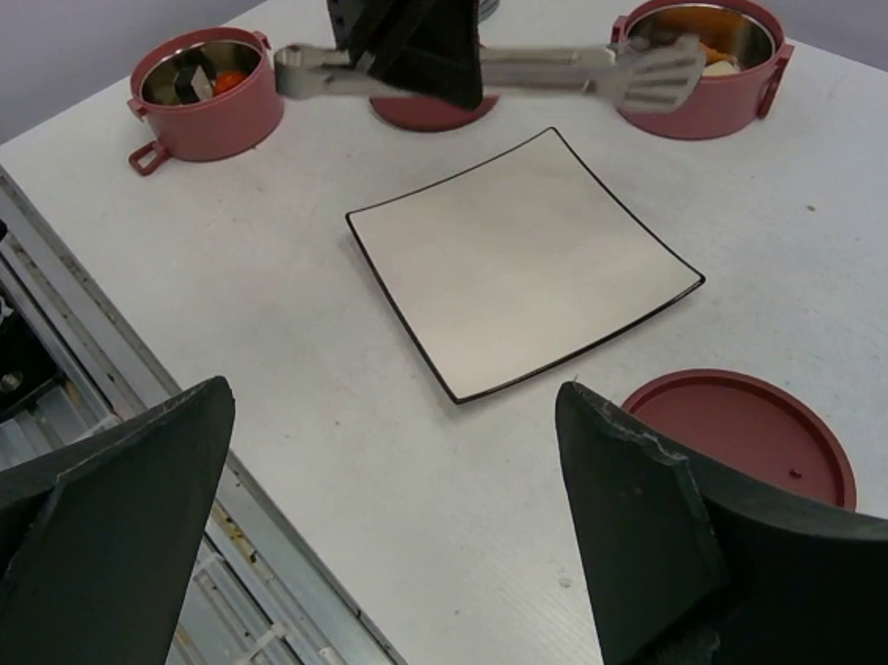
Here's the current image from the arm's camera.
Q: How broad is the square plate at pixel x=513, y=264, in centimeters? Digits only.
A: 21.6
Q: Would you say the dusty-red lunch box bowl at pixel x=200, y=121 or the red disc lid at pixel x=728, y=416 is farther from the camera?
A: dusty-red lunch box bowl
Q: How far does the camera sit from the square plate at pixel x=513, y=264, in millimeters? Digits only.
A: 509
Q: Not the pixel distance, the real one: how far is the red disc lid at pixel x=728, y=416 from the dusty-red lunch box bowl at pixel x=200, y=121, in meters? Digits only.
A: 0.536
